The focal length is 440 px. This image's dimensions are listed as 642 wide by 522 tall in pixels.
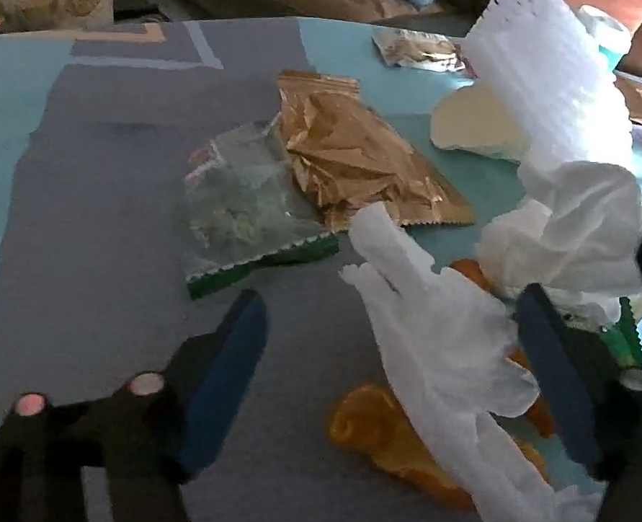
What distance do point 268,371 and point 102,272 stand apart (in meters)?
0.064

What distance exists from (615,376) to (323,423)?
7.7 cm

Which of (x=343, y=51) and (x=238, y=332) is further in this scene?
(x=343, y=51)

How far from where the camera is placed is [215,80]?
0.212m

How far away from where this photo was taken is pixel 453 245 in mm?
171

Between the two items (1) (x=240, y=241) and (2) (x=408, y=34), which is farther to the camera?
(2) (x=408, y=34)

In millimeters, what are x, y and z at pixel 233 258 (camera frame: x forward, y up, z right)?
(150, 0, -30)

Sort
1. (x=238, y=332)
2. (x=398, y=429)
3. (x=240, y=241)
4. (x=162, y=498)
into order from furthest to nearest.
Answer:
1. (x=240, y=241)
2. (x=398, y=429)
3. (x=238, y=332)
4. (x=162, y=498)

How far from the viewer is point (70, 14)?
72.0cm

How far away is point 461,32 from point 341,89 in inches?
45.55

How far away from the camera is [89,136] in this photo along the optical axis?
0.565ft

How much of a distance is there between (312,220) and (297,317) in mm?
41

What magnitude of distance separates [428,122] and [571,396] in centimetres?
18.5

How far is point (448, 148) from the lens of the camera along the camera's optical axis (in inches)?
8.42

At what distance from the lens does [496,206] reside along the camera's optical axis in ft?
0.625

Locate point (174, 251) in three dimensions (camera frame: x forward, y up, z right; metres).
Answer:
(0.147, 0.002, -0.051)

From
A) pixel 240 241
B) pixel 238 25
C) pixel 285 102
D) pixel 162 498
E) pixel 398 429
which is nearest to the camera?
pixel 162 498

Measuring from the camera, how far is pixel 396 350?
11.4 centimetres

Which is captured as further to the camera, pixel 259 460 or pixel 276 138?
pixel 276 138

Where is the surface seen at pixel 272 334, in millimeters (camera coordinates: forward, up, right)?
(136, -23, -15)

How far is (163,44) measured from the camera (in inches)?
8.98

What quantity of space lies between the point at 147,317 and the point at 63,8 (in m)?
0.920

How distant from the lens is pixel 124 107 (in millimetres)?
188
